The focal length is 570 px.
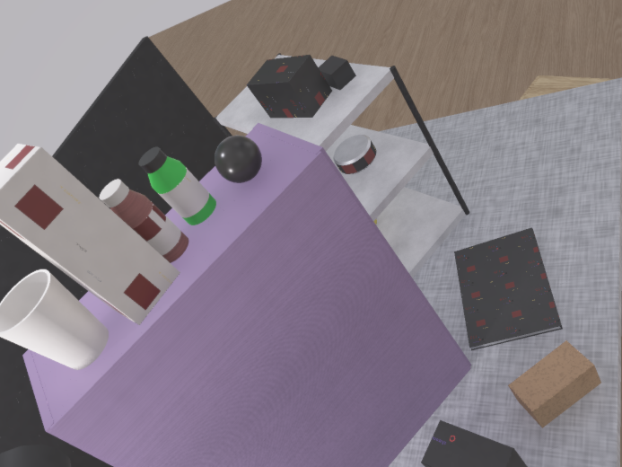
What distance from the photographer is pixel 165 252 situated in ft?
2.17

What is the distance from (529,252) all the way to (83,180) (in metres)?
1.01

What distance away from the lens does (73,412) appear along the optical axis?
59.5cm

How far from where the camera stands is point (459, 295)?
1.08m

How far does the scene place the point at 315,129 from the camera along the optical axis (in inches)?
38.42

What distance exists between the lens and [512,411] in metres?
0.89

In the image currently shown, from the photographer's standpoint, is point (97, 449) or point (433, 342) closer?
point (97, 449)

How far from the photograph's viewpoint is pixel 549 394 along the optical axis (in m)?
0.82

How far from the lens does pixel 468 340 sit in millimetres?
1000

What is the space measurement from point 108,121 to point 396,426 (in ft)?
3.34

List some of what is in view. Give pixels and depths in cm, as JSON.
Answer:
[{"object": "bottle", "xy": [178, 187], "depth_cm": 66.0}]

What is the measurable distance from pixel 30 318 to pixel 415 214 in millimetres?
874

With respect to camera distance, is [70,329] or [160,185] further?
[160,185]

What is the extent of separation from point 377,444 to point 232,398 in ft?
1.02

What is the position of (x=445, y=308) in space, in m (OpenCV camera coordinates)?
(0.255, 0.142, 1.082)

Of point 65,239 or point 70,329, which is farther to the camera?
point 70,329

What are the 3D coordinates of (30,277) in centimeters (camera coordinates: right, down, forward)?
(-30.4, 4.7, 61.7)

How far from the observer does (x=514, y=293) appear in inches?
39.90
